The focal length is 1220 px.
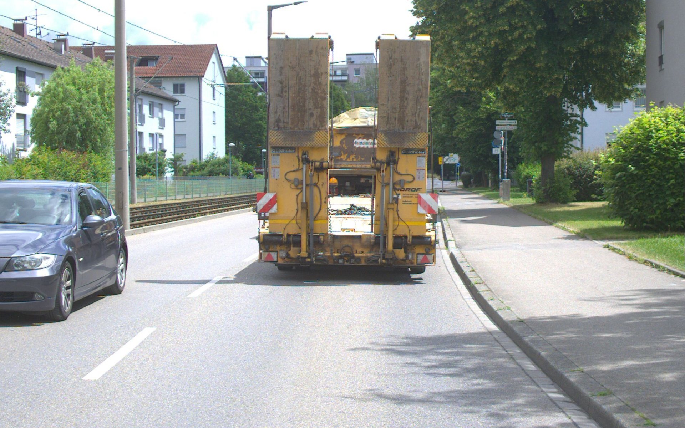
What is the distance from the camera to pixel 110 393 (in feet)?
27.4

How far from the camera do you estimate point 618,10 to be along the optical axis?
44962mm

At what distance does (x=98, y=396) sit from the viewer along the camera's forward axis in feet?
27.0

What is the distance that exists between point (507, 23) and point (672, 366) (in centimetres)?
3465

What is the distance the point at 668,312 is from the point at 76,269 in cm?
605

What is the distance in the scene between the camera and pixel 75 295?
12559 mm

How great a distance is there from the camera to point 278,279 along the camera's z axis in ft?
56.4

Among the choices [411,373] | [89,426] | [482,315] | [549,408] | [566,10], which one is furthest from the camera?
[566,10]

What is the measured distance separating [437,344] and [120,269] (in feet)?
16.2

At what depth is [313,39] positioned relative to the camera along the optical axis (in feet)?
54.4

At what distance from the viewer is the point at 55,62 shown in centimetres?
7810

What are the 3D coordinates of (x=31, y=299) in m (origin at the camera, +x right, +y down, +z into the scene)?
(-3.11, 0.90, 12.32)

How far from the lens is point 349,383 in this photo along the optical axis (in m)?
8.95

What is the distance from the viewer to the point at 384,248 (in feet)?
55.5

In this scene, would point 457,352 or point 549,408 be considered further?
point 457,352

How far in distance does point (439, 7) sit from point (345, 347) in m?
35.0

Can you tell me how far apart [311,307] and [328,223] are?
3.20m

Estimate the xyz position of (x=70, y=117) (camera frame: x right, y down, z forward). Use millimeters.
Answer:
(-15123, -5168, 68650)

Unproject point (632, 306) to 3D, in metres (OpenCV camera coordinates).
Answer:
(3.09, 1.02, 12.91)

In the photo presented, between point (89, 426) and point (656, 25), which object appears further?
point (656, 25)

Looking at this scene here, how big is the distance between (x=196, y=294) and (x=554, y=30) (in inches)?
1236

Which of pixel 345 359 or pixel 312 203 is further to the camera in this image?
pixel 312 203

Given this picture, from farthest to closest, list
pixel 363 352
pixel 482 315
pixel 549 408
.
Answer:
pixel 482 315
pixel 363 352
pixel 549 408
